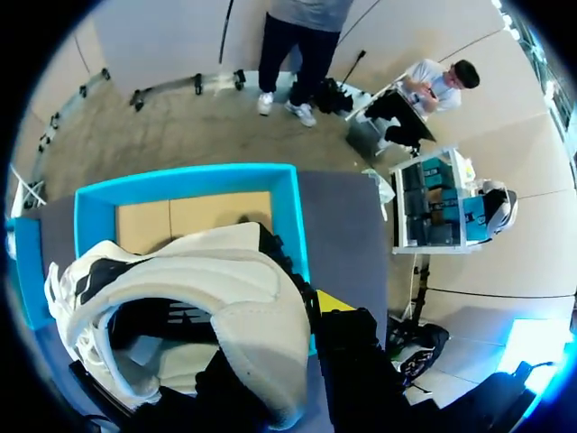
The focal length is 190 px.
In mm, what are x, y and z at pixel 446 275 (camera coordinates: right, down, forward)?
(1431, 530, 1416)

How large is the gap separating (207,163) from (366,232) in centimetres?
104.7

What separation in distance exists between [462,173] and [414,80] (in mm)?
791

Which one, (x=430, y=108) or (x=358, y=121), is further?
(x=358, y=121)

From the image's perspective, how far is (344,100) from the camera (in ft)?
4.513

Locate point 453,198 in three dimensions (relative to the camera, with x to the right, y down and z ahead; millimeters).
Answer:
(1116, -169, 1067)

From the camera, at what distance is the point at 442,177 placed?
117.8 cm

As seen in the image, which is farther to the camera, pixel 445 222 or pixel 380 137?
pixel 380 137

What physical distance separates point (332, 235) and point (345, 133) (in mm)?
1366

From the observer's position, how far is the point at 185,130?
100.7cm

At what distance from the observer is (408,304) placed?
1.639 m

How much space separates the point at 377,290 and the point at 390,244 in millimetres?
1243

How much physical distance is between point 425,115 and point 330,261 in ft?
4.959

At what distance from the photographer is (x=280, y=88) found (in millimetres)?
1300

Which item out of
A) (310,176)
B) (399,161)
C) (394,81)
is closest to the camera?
(310,176)

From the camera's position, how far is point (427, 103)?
1.004 meters

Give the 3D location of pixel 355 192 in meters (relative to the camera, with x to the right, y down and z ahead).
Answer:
(0.144, -0.078, 0.488)

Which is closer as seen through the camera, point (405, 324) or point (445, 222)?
point (445, 222)

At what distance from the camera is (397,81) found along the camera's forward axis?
110.4 centimetres

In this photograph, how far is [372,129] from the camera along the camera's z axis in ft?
5.395

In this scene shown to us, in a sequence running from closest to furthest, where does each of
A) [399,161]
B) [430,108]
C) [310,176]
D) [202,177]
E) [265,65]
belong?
1. [202,177]
2. [310,176]
3. [265,65]
4. [430,108]
5. [399,161]

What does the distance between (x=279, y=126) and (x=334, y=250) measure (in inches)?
45.51

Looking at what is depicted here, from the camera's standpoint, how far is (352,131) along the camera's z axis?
1536mm
